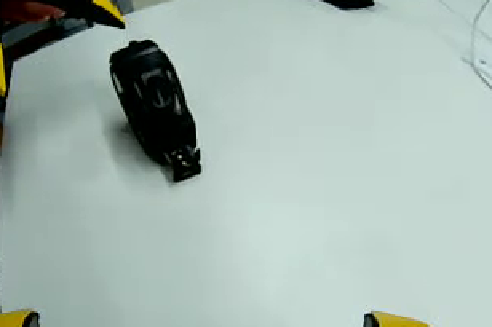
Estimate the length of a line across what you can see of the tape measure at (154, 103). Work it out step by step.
Actual size ≈ 12.0 cm
Endpoints: (130, 41), (185, 179)
Size in pixels = √((185 - 130)² + (179 - 41)²) = 149 px
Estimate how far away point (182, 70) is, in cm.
38.8
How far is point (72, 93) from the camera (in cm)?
39.2
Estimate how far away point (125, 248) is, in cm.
22.4
